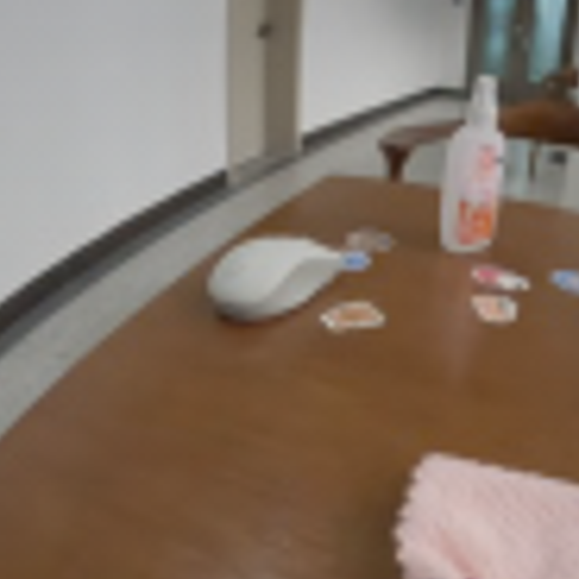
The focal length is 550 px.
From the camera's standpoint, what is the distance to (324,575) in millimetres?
190

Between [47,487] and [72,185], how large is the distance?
6.882 feet

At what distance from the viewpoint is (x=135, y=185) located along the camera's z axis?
8.075ft

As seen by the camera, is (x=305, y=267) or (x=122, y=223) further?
(x=122, y=223)

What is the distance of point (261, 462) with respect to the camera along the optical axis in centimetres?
24.8

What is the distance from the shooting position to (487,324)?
346 mm

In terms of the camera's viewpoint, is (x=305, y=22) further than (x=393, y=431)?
Yes

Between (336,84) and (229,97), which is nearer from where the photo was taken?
(229,97)

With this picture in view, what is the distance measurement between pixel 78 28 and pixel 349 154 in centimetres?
246.0

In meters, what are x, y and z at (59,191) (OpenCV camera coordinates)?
(-0.949, -0.413, 2.058)

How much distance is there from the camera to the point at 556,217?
1.729 feet

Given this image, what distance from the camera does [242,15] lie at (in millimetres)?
3170

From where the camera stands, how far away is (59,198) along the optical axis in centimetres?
206.6

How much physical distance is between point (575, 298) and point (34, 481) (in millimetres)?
377

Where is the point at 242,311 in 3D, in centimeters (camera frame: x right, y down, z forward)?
(-3.1, 1.3, 35.9)

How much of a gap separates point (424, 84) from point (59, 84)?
4841 millimetres

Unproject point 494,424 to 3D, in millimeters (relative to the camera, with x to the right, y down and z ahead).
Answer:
(102, 68, 259)

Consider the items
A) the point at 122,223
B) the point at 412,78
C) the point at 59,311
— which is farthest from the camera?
the point at 412,78

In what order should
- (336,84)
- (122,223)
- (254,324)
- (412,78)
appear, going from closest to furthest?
(254,324) → (122,223) → (336,84) → (412,78)

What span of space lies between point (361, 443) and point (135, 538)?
116 millimetres

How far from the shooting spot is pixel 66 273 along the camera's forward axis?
215.8 centimetres

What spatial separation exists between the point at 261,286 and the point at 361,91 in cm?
460.0

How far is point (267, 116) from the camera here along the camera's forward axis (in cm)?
373.6
